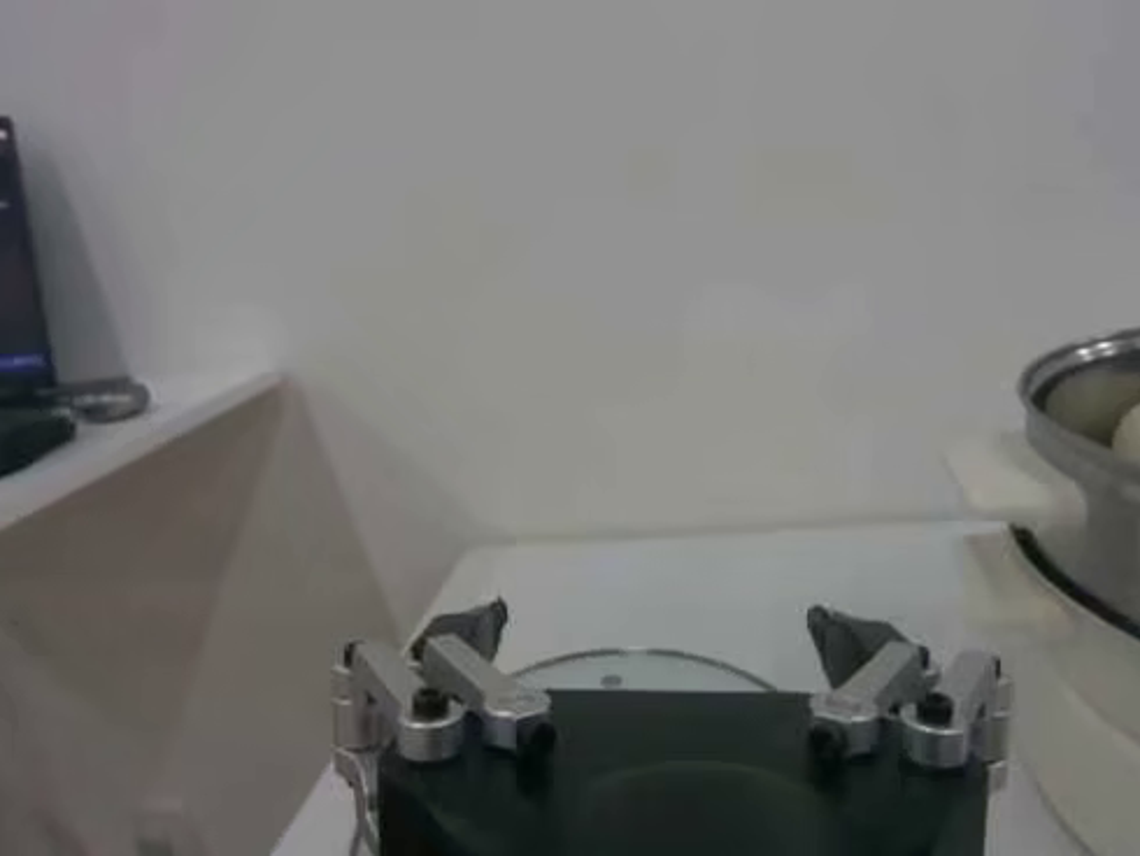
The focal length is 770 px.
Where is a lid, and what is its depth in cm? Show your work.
Location: (615, 666)
Edge pixels: (524, 667), (743, 671)
Span in the image = sqrt((743 - 524)^2 + (671 - 667)^2) = 219 px
Physical span: about 16.3 cm
Distance = focal length * physical span / span in the image = 770 * 16.3 / 219 = 57.3 cm
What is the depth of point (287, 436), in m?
0.795
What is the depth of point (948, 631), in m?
0.561
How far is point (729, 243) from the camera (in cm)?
67.3
